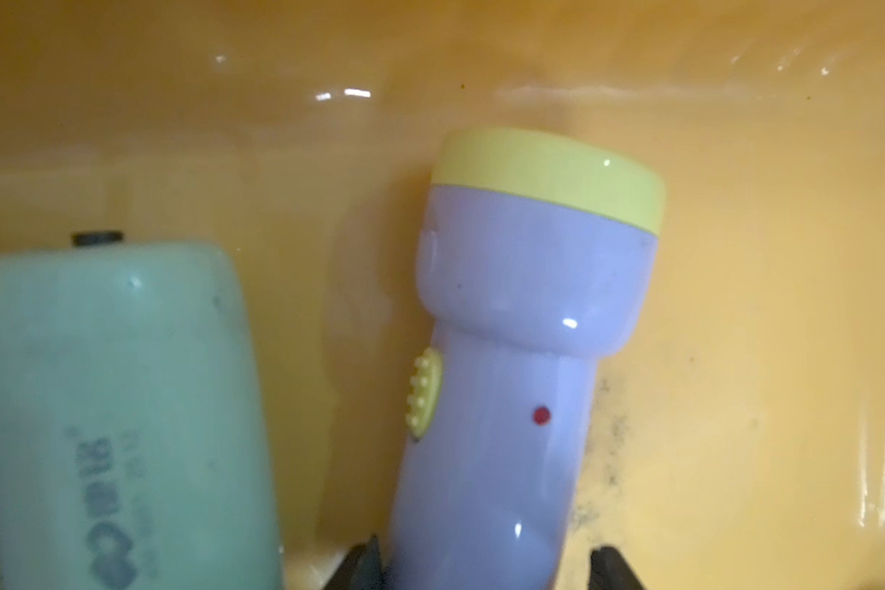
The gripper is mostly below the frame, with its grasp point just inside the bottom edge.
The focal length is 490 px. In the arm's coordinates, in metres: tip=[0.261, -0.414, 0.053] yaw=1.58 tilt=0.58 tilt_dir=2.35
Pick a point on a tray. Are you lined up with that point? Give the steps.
Tray: pixel (872, 330)
Where the gripper would land: (493, 576)
Gap right in the picture ≈ 0.167 m
Gap up in the picture ≈ 0.032 m
Picture right, in the arm's axes = (cos(yaw), sin(yaw)) = (cos(1.58), sin(1.58)) = (-0.009, 1.000)
Picture up, in the arm's axes = (-sin(yaw), cos(yaw)) = (-1.000, -0.009)
Move = gap right · picture right + gap up · picture up = 0.167 · (-0.009, 1.000) + 0.032 · (-1.000, -0.009) = (-0.034, 0.167) m
Goal = tip + move = (0.261, -0.414) + (-0.034, 0.167) = (0.227, -0.247) m
Length of the move = √((-0.034)² + 0.167²) = 0.170 m
Lined up (within 0.02 m)? 0.170 ≥ 0.02, so no
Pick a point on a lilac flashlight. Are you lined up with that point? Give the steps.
Lilac flashlight: pixel (509, 406)
Where the gripper would land: (493, 576)
Gap right in the picture ≈ -0.001 m
Gap up in the picture ≈ 0.034 m
Picture right, in the arm's axes = (cos(yaw), sin(yaw)) = (cos(1.58), sin(1.58)) = (-0.009, 1.000)
Picture up, in the arm's axes = (-sin(yaw), cos(yaw)) = (-1.000, -0.009)
Move = gap right · picture right + gap up · picture up = -0.001 · (-0.009, 1.000) + 0.034 · (-1.000, -0.009) = (-0.034, -0.001) m
Goal = tip + move = (0.261, -0.414) + (-0.034, -0.001) = (0.227, -0.415) m
Length of the move = √((-0.034)² + (-0.001)²) = 0.034 m
Lined up (within 0.02 m)? 0.034 ≥ 0.02, so no
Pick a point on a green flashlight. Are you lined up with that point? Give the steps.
Green flashlight: pixel (115, 421)
Where the gripper would land: (493, 576)
Gap right in the picture ≈ -0.057 m
Gap up in the picture ≈ 0.039 m
Picture right, in the arm's axes = (cos(yaw), sin(yaw)) = (cos(1.58), sin(1.58)) = (-0.009, 1.000)
Picture up, in the arm's axes = (-sin(yaw), cos(yaw)) = (-1.000, -0.009)
Move = gap right · picture right + gap up · picture up = -0.057 · (-0.009, 1.000) + 0.039 · (-1.000, -0.009) = (-0.038, -0.057) m
Goal = tip + move = (0.261, -0.414) + (-0.038, -0.057) = (0.223, -0.471) m
Length of the move = √((-0.038)² + (-0.057)²) = 0.069 m
Lined up (within 0.02 m)? 0.069 ≥ 0.02, so no
